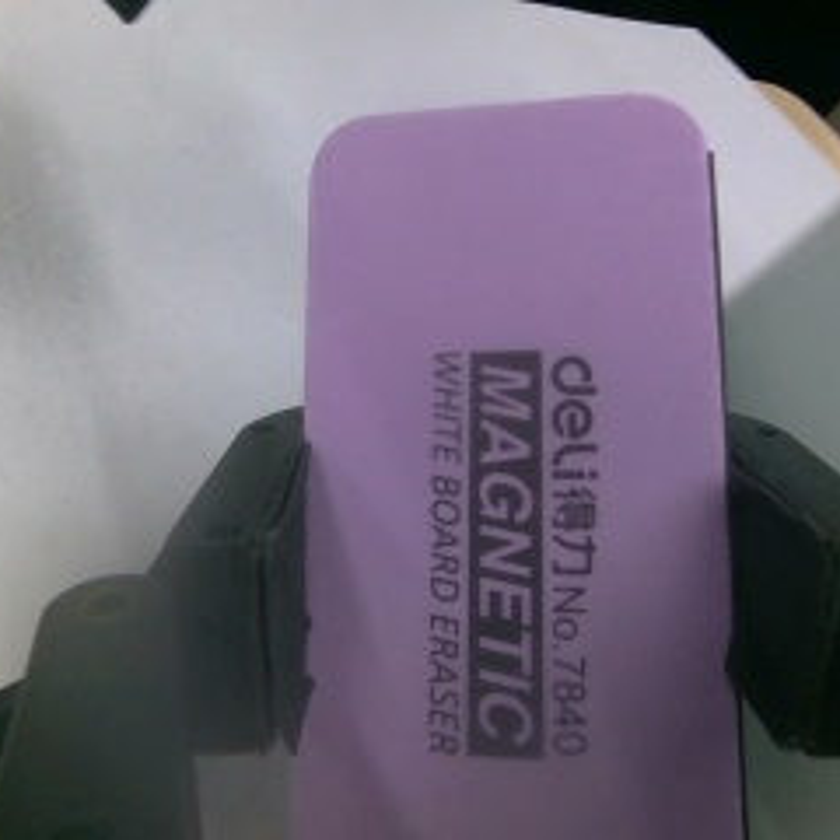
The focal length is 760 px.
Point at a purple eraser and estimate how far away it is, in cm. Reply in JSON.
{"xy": [523, 708], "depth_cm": 7.3}
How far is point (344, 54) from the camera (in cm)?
29.3
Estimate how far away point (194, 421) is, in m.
0.169
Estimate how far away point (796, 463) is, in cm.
7.8
